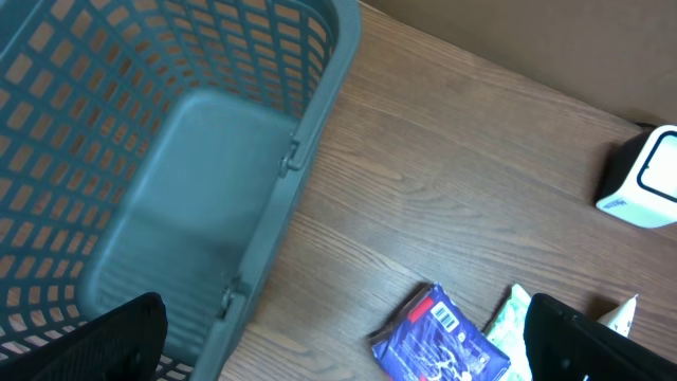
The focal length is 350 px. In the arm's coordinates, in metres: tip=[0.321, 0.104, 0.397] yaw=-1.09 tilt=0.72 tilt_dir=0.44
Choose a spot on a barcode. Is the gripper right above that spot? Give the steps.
Barcode: at (440, 311)
Going straight down, the gripper lands at: (327, 289)
Offset right in the picture: about 0.141 m
Offset up in the picture: about -0.024 m
Picture right, in the arm's axes = (cos(yaw), sin(yaw)) = (cos(-1.09), sin(-1.09)) = (0.462, -0.887)
Picture up, in the arm's axes = (-sin(yaw), cos(yaw)) = (0.887, 0.462)
Move = offset right * picture right + offset up * picture up = 0.141 * (0.462, -0.887) + (-0.024) * (0.887, 0.462) = (0.044, -0.136) m
Target = tip + move = (0.321, 0.104) + (0.044, -0.136) = (0.365, -0.032) m
Distance to move = sqrt(0.044^2 + (-0.136)^2) = 0.143 m
Lined up (within 0.02 m)? 0.143 >= 0.02, so no
